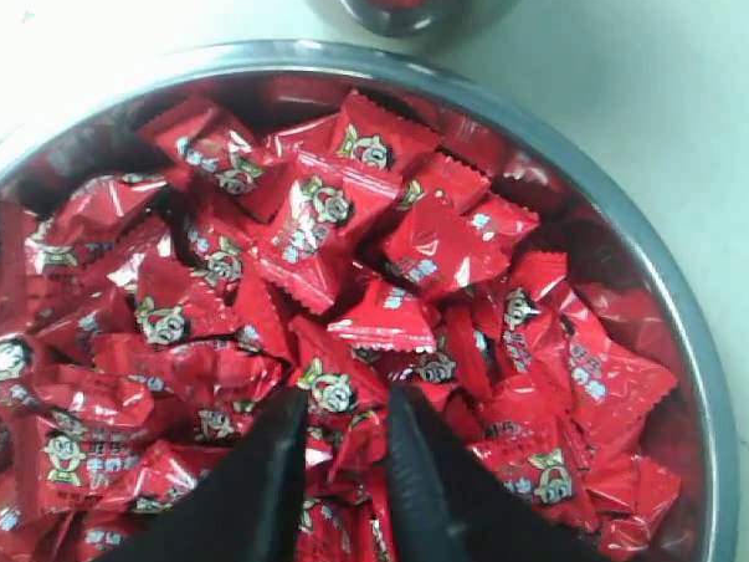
How big a vertical shift, in the gripper's own frame, aims the gripper at the bowl at (276,83)?
1) 60 millimeters up 2) 60 millimeters down
1) 60 millimeters up
is the bowl at (276,83) on the gripper's right side
1) Yes 2) No
2) No
From where this photo was taken, how far away is the bowl at (276,83)?
1) 167 millimeters 2) 83 millimeters
1) 167 millimeters
